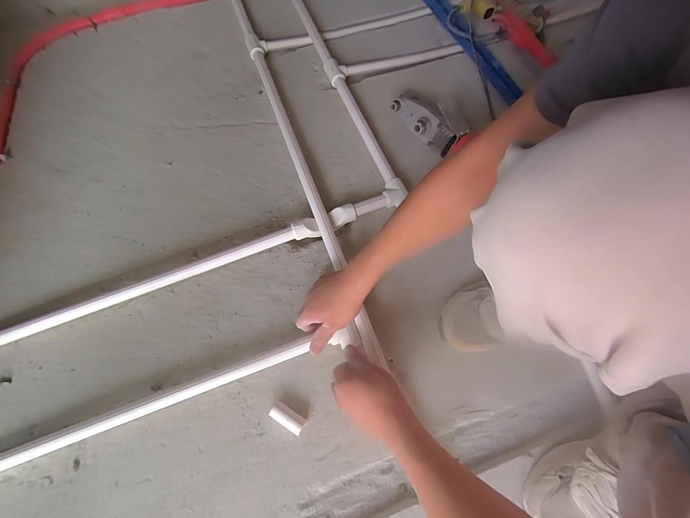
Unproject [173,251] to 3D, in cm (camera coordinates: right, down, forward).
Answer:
(-34.0, -1.5, 62.0)

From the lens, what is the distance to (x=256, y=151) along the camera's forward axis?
708mm

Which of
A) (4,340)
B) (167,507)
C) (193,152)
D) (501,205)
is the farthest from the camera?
(193,152)

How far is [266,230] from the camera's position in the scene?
640mm

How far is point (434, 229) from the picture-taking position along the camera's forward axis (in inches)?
16.52

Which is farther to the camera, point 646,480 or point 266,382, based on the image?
point 266,382

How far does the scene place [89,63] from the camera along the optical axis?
2.590 ft

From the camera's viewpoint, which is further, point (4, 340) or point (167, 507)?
point (4, 340)

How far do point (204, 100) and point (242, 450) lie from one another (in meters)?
0.758

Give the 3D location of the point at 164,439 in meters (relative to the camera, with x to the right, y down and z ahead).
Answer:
(-0.288, 0.288, 0.501)

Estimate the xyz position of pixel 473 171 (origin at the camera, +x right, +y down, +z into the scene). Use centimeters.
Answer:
(15.4, -10.5, 37.6)

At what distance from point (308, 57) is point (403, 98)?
310 millimetres

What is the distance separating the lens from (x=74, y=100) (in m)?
0.754

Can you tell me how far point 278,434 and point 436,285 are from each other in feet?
1.218

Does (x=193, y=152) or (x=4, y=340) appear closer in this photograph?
(x=4, y=340)

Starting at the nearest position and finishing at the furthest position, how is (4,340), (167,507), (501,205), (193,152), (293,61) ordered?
(501,205) → (167,507) → (4,340) → (193,152) → (293,61)

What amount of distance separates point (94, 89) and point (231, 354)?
2.458 ft

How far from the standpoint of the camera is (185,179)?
684mm

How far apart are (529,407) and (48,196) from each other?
3.384 feet

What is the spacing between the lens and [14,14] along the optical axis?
33.90 inches

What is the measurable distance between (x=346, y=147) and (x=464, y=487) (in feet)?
2.080

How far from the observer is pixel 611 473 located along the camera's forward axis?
1.341 feet

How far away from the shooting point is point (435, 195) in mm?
401
